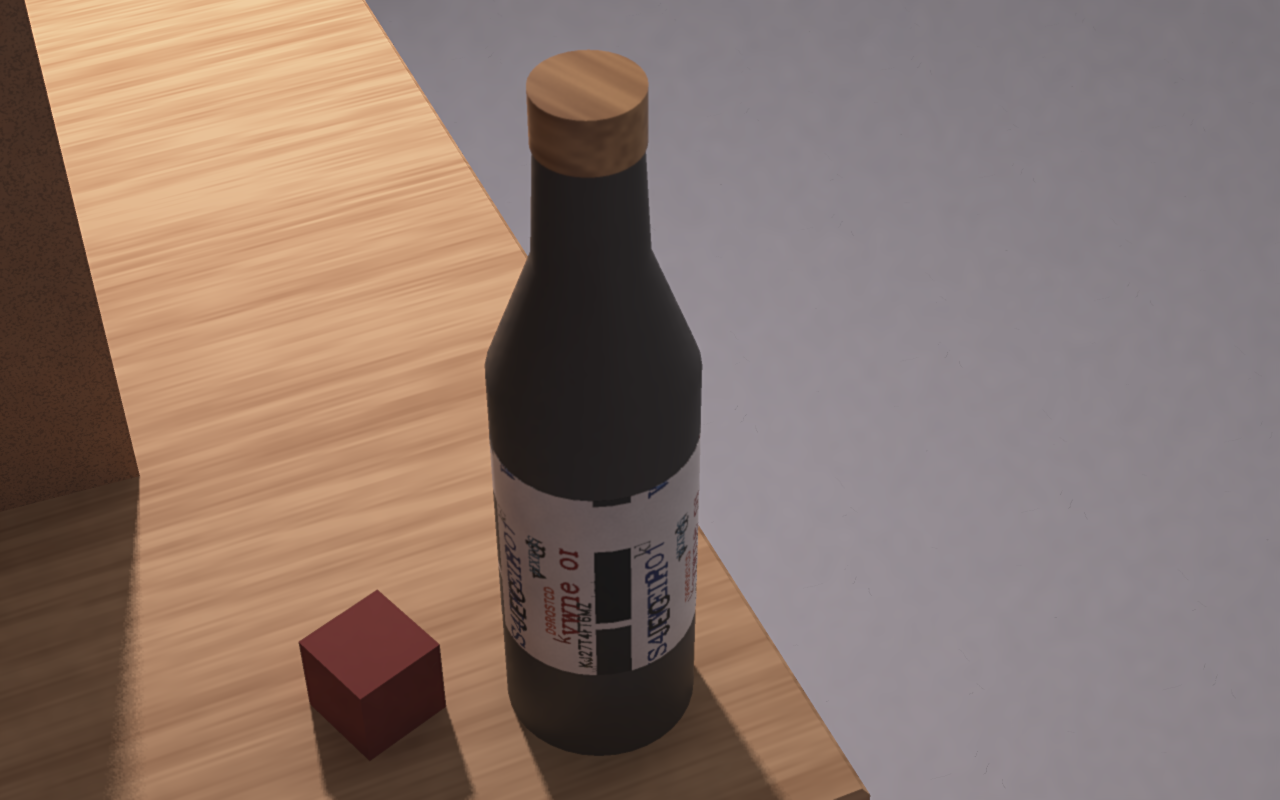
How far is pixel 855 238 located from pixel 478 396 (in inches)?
43.47

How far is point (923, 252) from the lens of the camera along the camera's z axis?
180.7 cm

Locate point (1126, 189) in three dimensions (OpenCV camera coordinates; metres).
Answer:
(0.445, -0.192, 1.873)

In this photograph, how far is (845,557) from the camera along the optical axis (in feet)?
5.073

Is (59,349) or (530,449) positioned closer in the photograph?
(530,449)

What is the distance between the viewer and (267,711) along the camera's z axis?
65.1cm

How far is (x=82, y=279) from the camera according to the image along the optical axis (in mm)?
662

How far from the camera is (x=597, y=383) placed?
0.536 m

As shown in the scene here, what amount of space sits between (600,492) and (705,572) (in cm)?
14.4

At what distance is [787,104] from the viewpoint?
196.9cm

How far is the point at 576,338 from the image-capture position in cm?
53.1

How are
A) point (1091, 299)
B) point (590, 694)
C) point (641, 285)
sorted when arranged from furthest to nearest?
point (1091, 299) > point (590, 694) > point (641, 285)

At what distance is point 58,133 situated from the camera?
0.874m

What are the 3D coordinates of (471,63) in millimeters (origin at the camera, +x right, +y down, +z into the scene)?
(-166, -332, 2019)

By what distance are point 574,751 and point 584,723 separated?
0.016 m

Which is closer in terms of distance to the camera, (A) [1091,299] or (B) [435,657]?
(B) [435,657]

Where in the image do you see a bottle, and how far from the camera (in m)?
[594, 430], 0.542 m

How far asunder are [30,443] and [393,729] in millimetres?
169
